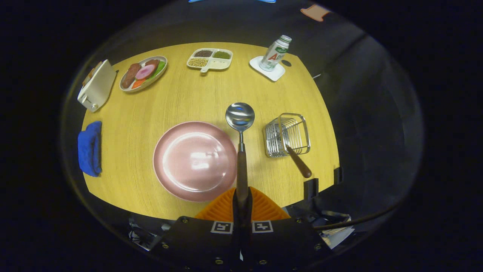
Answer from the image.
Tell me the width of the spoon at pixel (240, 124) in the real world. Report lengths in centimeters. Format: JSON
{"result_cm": 4.2}

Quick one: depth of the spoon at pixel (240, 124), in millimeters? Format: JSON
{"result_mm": 159}

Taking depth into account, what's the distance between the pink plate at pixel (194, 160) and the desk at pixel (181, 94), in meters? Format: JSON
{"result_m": 0.224}

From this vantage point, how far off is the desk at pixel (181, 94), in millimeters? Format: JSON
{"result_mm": 302}

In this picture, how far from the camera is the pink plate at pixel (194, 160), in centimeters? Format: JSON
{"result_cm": 26.5}

